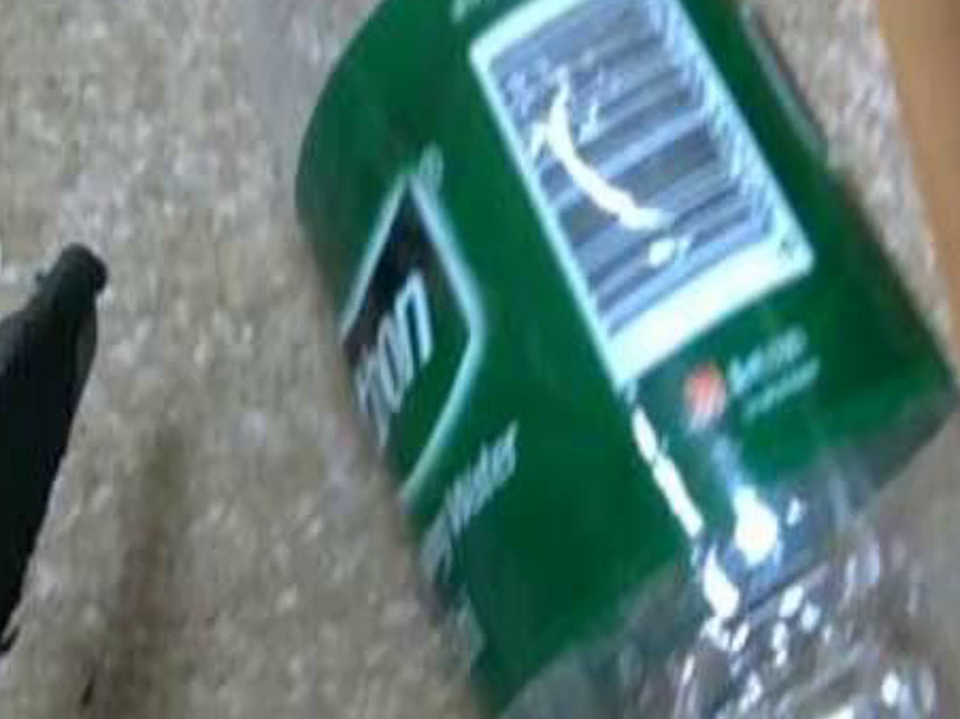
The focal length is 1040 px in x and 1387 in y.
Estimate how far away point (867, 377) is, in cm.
9.5
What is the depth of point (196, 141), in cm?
15.7
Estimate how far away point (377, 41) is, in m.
0.110
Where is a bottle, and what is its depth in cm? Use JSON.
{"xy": [743, 579], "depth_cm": 9.1}
